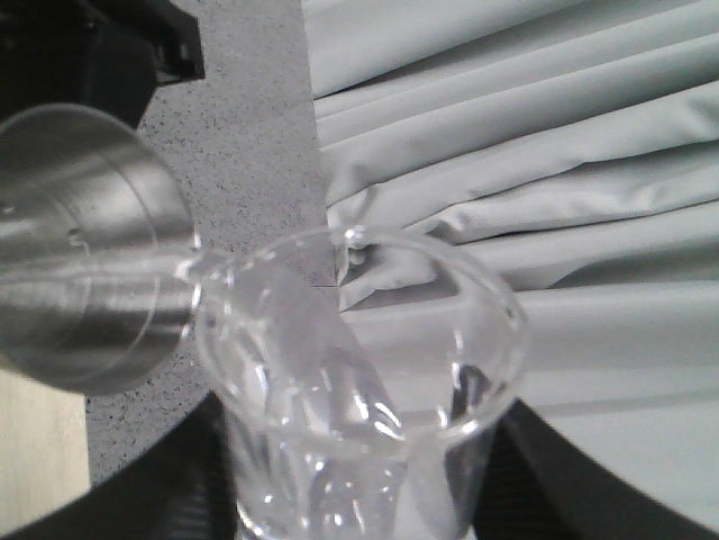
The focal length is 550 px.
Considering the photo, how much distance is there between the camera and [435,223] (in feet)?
1.68

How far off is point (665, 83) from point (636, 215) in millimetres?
113

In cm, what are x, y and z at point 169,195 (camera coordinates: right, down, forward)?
(-3.7, -1.2, 10.5)

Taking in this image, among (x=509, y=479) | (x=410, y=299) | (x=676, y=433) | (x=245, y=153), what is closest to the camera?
(x=509, y=479)

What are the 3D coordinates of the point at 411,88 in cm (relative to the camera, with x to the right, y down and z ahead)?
(4.9, -17.3, 56.3)

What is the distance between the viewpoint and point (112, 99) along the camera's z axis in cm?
11.2

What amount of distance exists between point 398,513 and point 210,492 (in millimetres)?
28

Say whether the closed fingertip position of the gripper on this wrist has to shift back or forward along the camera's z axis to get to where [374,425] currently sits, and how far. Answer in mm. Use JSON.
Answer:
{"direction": "back", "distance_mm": 21}

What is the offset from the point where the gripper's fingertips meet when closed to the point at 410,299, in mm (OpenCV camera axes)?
(9, -23, 1)

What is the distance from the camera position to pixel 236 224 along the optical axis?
0.43m

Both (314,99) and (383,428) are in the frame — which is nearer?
(383,428)

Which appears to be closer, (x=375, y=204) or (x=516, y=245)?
(x=516, y=245)

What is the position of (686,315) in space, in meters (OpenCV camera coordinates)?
(0.264, 0.047, 0.453)

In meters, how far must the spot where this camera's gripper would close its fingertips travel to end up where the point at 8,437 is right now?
0.18

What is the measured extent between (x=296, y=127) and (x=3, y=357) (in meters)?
0.50

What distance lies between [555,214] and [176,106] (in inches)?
12.44

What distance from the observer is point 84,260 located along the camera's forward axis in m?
0.10

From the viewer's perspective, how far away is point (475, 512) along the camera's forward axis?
105mm

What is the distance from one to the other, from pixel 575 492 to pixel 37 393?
238 millimetres

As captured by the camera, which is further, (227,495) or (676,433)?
(676,433)

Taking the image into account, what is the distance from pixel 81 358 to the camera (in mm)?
93

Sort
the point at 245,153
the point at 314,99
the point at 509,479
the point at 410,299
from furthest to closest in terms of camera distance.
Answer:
the point at 314,99 → the point at 245,153 → the point at 410,299 → the point at 509,479

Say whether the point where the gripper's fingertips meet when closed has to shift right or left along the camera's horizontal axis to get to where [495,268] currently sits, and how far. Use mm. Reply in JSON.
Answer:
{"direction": "right", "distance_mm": 119}

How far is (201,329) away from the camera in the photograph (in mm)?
86

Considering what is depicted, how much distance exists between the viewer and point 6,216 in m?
0.09

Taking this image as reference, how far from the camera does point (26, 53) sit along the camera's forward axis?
0.10m
